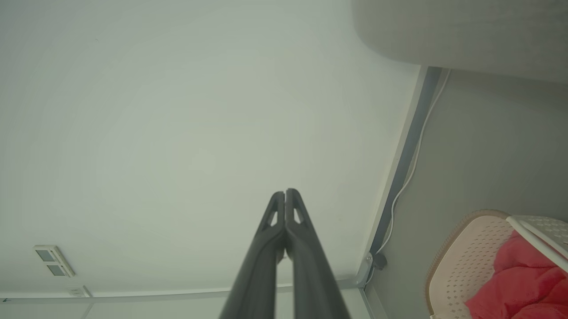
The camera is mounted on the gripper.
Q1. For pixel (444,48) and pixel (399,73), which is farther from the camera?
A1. Pixel (399,73)

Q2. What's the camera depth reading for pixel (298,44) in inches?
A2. 21.7 inches

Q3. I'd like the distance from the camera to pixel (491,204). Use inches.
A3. 18.8 inches

